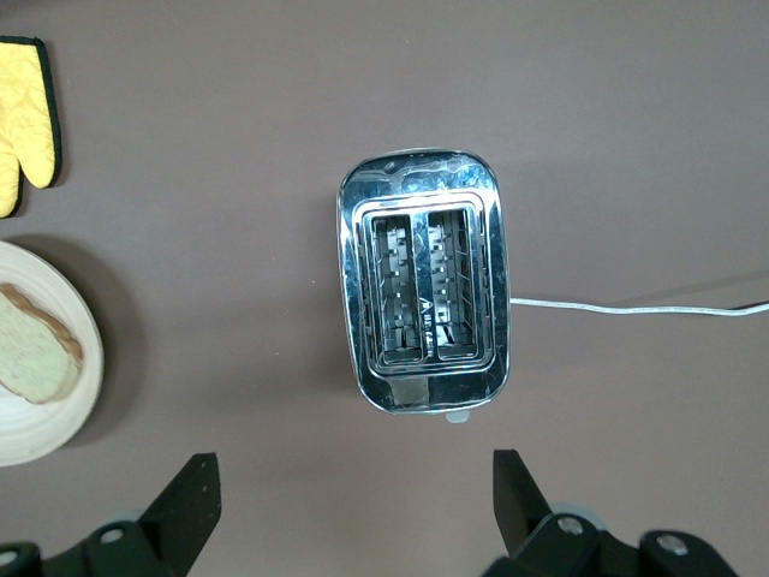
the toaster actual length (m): 0.248
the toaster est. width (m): 0.156
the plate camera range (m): 0.634
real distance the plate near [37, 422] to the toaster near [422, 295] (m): 0.578
